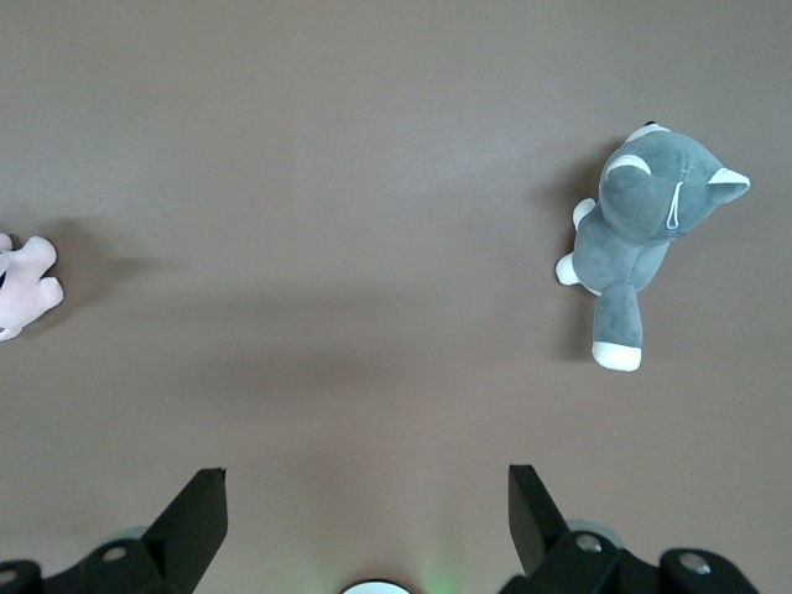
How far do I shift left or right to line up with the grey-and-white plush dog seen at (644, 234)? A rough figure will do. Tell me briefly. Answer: Something like 27 cm right.
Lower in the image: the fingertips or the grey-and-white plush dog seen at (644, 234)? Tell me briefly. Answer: The fingertips are lower in the image.
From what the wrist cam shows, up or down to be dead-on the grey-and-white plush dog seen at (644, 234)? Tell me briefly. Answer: Needs to go up.
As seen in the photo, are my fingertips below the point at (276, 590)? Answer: No.
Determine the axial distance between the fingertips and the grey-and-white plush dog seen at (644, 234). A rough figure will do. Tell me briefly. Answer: Looks like 35 cm.
